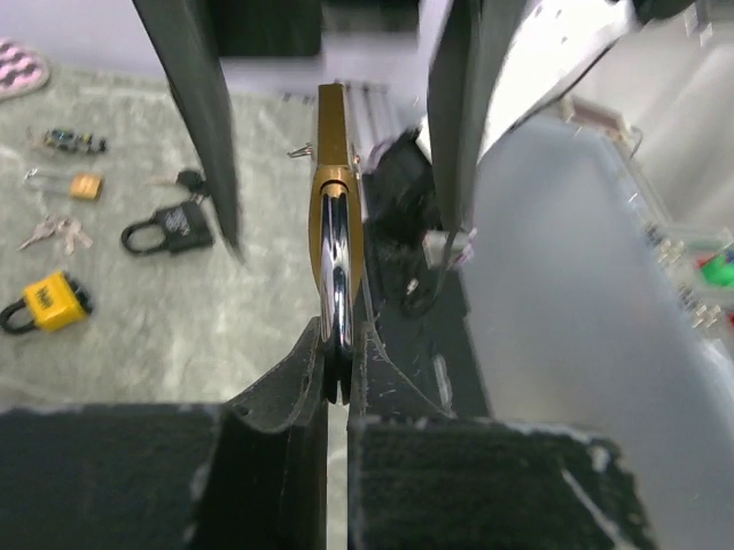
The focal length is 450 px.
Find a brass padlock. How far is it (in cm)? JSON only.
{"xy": [85, 186], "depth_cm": 48.2}
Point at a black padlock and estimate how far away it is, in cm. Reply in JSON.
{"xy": [181, 222], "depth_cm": 47.5}
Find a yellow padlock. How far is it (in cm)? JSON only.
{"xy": [57, 303], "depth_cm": 39.6}
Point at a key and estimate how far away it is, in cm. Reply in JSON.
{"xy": [47, 228], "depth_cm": 45.7}
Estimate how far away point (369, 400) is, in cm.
8.2
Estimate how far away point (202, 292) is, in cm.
47.0
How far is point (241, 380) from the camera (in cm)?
43.6
